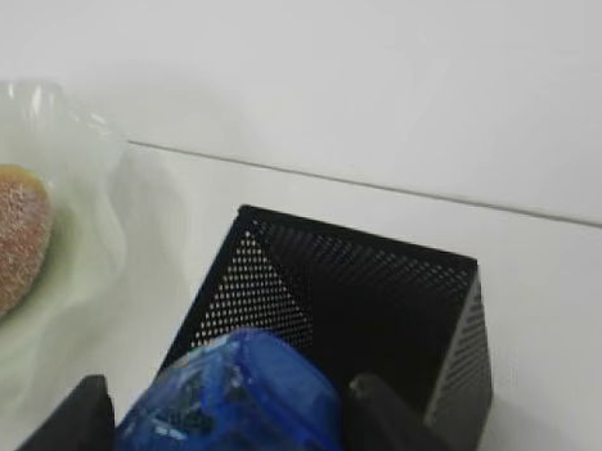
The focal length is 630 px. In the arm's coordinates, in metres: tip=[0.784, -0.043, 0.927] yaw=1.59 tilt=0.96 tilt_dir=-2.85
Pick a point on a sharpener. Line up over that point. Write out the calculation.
Sharpener: pixel (237, 441)
Going straight down, the gripper lands at: (226, 392)
Gap right in the image ≈ 0.007 m
Gap up in the image ≈ -0.012 m
Image right, in the arm's axes = (cos(yaw), sin(yaw)) = (cos(1.59), sin(1.59)) = (-0.019, 1.000)
Image up, in the arm's axes = (-sin(yaw), cos(yaw)) = (-1.000, -0.019)
Move = gap right · image right + gap up · image up = 0.007 · (-0.019, 1.000) + (-0.012) · (-1.000, -0.019) = (0.012, 0.007) m
New position = tip + move = (0.784, -0.043) + (0.012, 0.007) = (0.796, -0.036) m
Distance to move = √(0.012² + 0.007²) = 0.014 m
Already lined up (within 0.02 m)? 0.014 < 0.02, so yes
